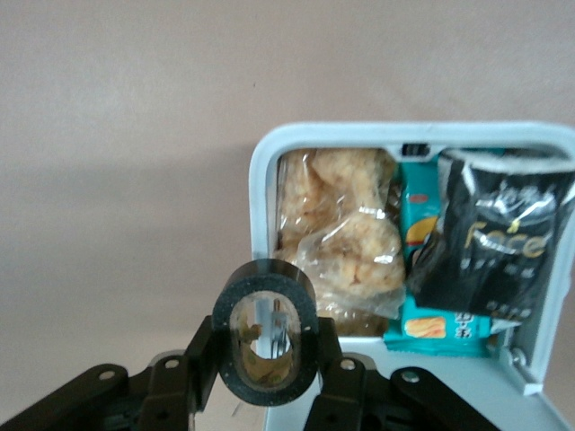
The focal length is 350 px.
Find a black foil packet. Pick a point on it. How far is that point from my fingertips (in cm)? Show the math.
Where the fingertips would meet: at (268, 350), depth ≈ 16.4 cm
Black foil packet: at (483, 264), depth ≈ 14.3 cm
Ahead = object depth - fingertip depth = 14.3 - 16.4 = -2.1 cm
Right of the fingertips ≈ 9.0 cm
Down from the fingertips ≈ -4.4 cm
Distance = √(ahead² + right² + down²) = √((-2.1)² + 9.0² + (-4.4)²) = 10.2 cm
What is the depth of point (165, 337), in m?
0.322
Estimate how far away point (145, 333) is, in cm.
32.3
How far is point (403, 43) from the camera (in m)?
0.248
